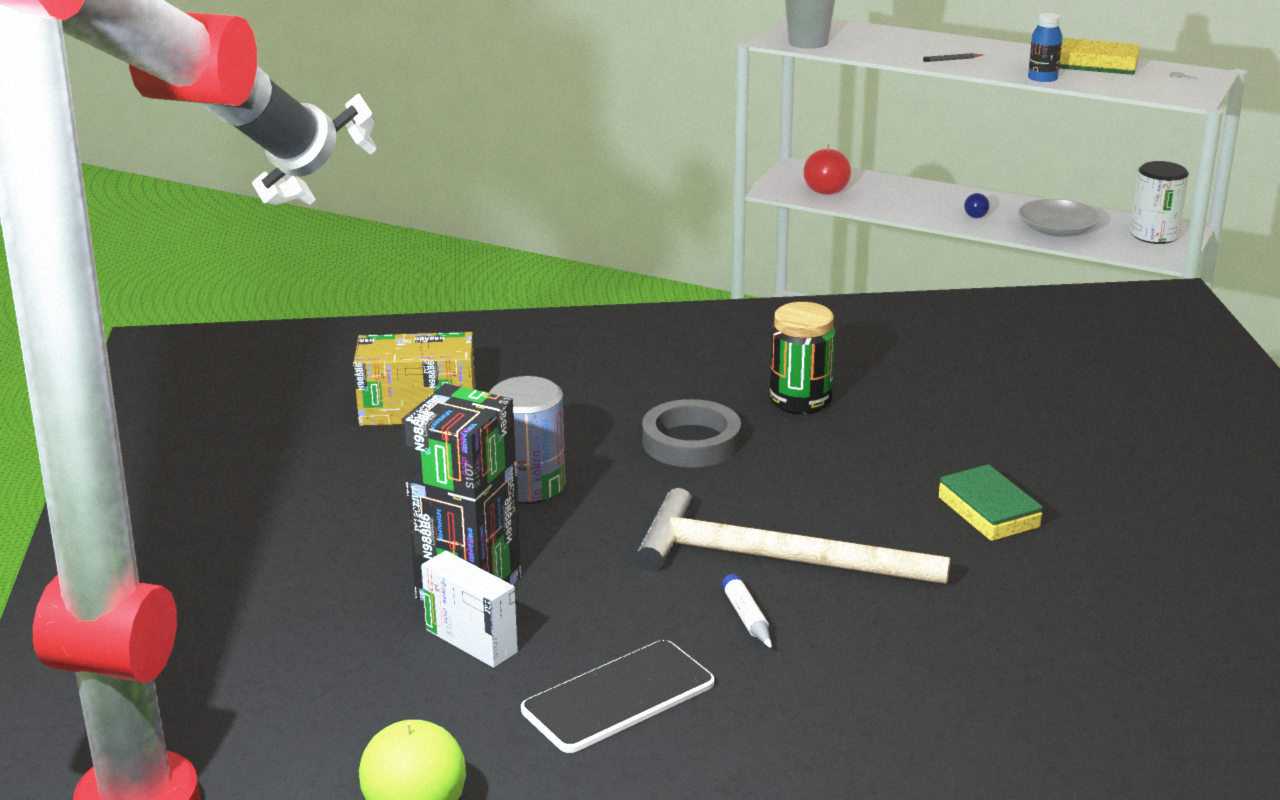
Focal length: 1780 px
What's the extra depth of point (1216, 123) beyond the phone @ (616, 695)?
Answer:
Roughly 101 cm.
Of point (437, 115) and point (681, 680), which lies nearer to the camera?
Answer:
Closer: point (681, 680)
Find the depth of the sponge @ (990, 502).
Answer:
I'd estimate 174 cm.
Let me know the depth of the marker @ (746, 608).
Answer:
I'd say 160 cm.
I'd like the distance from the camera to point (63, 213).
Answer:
I'd estimate 114 cm.
